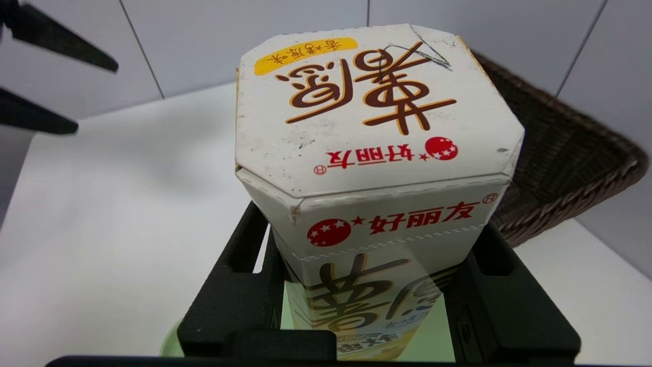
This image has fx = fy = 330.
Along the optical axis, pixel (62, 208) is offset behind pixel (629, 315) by 11.7 centimeters.
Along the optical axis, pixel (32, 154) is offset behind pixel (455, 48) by 40.0 centimeters.
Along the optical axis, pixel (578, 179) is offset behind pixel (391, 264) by 23.9 centimeters.
